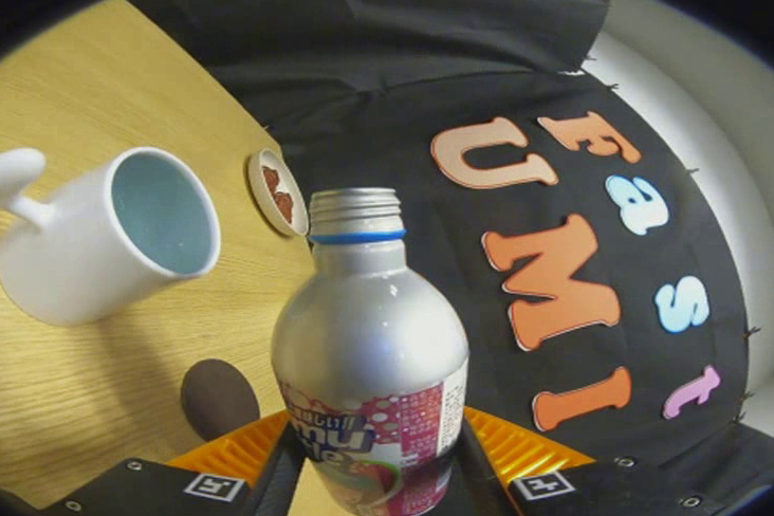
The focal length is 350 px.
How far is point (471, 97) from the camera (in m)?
0.794
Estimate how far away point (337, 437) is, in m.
0.102
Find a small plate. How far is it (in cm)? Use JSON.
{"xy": [260, 160], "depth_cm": 47.3}
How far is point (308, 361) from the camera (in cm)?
9.7
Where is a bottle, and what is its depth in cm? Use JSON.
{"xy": [368, 334], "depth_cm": 9.4}
